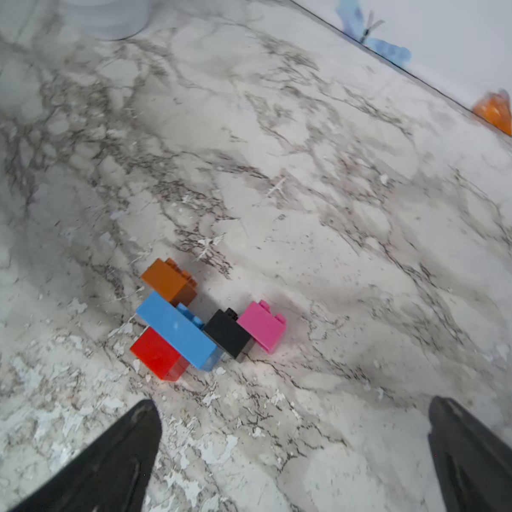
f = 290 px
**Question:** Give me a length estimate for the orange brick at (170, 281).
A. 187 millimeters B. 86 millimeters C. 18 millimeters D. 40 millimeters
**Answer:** D. 40 millimeters

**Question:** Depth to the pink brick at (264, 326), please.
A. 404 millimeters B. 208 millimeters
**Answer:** B. 208 millimeters

